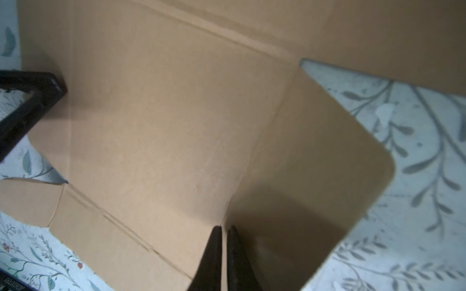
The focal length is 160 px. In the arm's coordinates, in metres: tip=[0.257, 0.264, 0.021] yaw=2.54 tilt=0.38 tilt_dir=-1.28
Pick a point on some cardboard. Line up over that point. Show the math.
Cardboard: at (193, 126)
Where the gripper would land: (231, 223)
Gap right in the picture ≈ -0.022 m
Gap up in the picture ≈ 0.057 m
Picture right, in the arm's axes = (cos(yaw), sin(yaw)) = (cos(2.54), sin(2.54)) = (-0.824, 0.566)
Picture up, in the arm's axes = (-sin(yaw), cos(yaw)) = (-0.566, -0.824)
Move = gap right × picture right + gap up × picture up = -0.022 × (-0.824, 0.566) + 0.057 × (-0.566, -0.824) = (-0.014, -0.059) m
Goal = tip + move = (0.257, 0.264) + (-0.014, -0.059) = (0.243, 0.205) m
Distance to move = √((-0.014)² + (-0.059)²) = 0.061 m
Lined up to begin with (within 0.02 m)? 0.061 ≥ 0.02, so no
